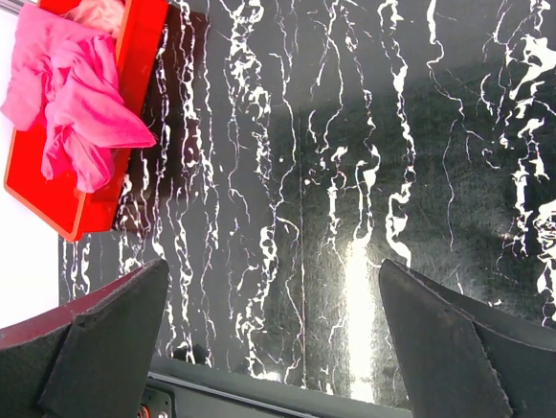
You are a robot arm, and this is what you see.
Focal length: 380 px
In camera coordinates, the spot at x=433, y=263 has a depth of 38.4 centimeters.
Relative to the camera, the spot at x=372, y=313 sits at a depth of 41.5 centimeters.
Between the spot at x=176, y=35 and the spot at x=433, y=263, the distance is 51.7 centimeters.
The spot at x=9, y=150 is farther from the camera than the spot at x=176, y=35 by 13.1 centimeters.
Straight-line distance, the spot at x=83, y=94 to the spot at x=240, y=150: 23.6 centimeters.
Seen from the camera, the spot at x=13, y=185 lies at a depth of 74.2 centimeters.
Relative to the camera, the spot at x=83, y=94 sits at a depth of 52.8 centimeters.
